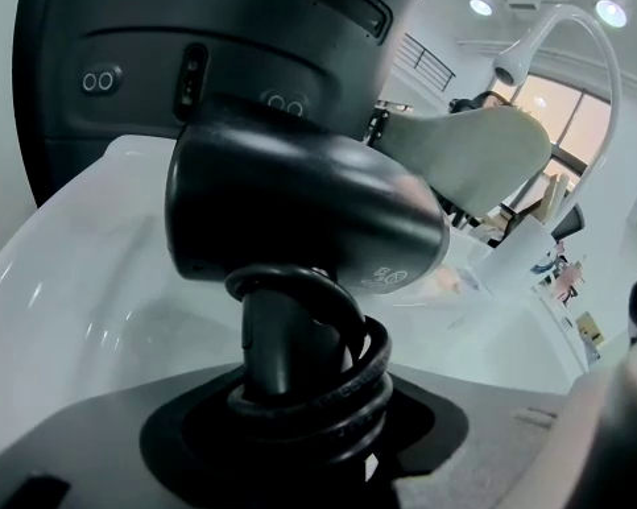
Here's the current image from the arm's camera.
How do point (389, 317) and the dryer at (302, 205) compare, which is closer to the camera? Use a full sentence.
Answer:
Of point (389, 317) and the dryer at (302, 205), the shallower in depth is the dryer at (302, 205).
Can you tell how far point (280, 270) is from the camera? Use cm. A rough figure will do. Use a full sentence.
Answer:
Point (280, 270) lies at roughly 9 cm from the camera.
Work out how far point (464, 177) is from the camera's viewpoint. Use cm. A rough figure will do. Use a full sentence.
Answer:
Measured from the camera, point (464, 177) is 39 cm away.
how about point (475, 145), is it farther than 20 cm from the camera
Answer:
yes
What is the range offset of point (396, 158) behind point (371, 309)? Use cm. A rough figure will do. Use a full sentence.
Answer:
Relative to the camera, point (396, 158) is deeper than point (371, 309) by 32 cm.
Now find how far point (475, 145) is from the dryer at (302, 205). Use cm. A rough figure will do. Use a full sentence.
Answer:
The distance from the dryer at (302, 205) to point (475, 145) is 47 cm.
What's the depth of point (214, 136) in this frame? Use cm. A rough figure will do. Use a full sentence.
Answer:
Along the camera's viewing axis, point (214, 136) is 7 cm out.
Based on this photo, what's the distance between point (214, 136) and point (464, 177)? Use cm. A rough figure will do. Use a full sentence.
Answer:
The 3D distance between point (214, 136) and point (464, 177) comes to 52 cm.
